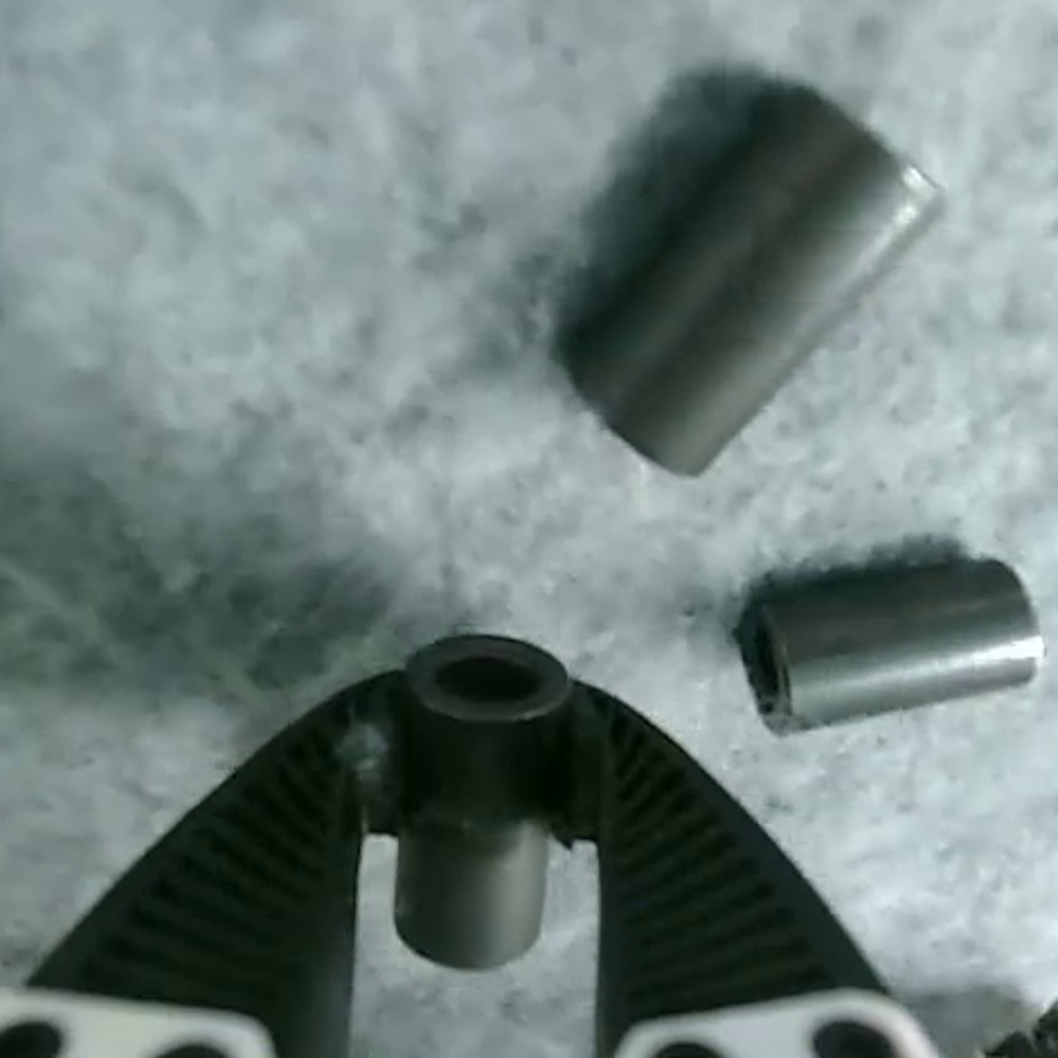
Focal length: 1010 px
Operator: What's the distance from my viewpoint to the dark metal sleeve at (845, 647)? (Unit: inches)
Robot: 5
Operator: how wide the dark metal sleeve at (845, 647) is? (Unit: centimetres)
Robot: 2
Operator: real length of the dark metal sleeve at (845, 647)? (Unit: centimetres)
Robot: 4
